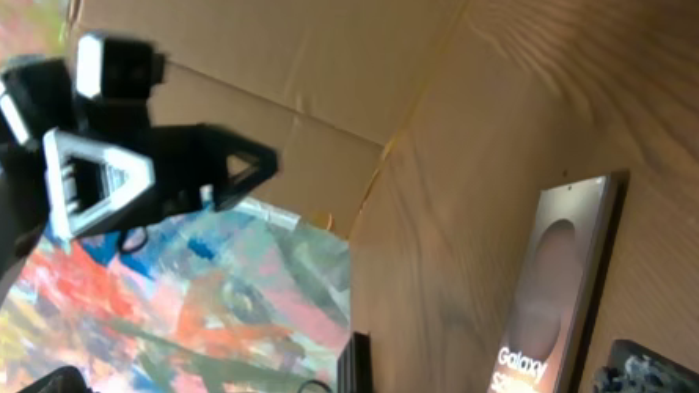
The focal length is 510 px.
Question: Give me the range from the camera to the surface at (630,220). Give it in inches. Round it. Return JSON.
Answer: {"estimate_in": 12}

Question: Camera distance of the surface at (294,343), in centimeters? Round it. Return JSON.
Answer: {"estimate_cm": 118}

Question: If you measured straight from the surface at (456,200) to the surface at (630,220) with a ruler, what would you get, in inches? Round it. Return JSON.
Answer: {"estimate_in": 11}

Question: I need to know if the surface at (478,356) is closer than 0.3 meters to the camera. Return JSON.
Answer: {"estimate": false}

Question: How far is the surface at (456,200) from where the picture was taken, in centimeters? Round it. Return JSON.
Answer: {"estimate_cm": 57}

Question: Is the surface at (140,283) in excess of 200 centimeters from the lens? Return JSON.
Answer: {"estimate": false}

